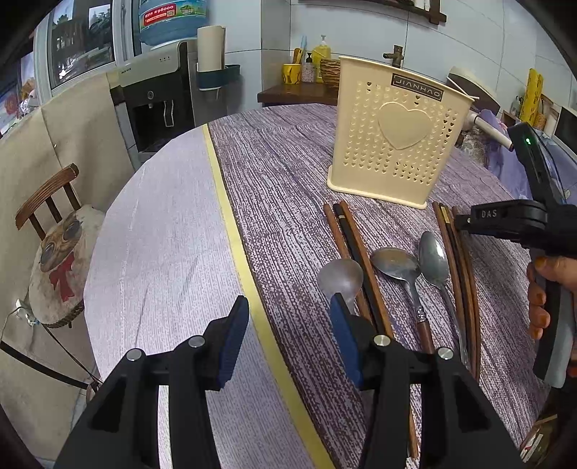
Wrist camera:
depth to the point at (257, 184)	0.252 m
Euclidean the dull spoon @ (339, 278)–the round table @ (274, 152)	0.227 m
the cream utensil holder @ (397, 141) z-depth	0.186 m
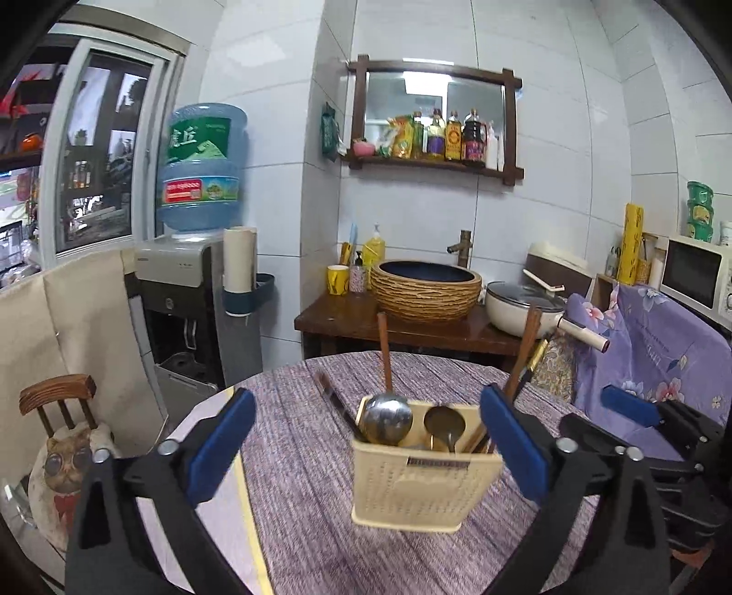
depth to the cream utensil holder @ (411, 475)	0.214 m
Euclidean the purple-clothed table @ (292, 526)–the cream utensil holder @ (411, 475)	0.163 m
the point at (271, 540) z-depth	0.217 m
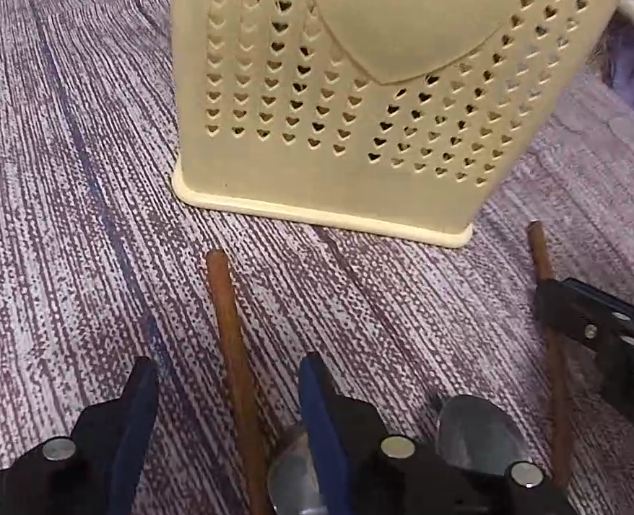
depth to the cream utensil holder @ (379, 11)	0.105 m
Euclidean the cream utensil holder @ (379, 11)–the brown chopstick @ (248, 416)	0.119 m
the brown chopstick @ (248, 416) z-depth	0.122 m
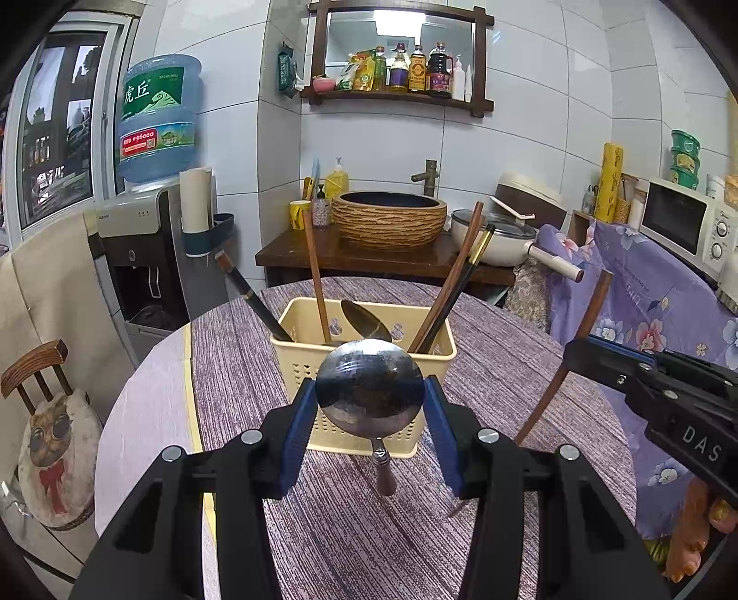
depth to the metal spoon @ (370, 389)	0.110 m
Euclidean the basin @ (390, 222)–the yellow plastic utensil basket @ (294, 360)	0.619 m
the basin @ (390, 222) z-depth	0.752 m
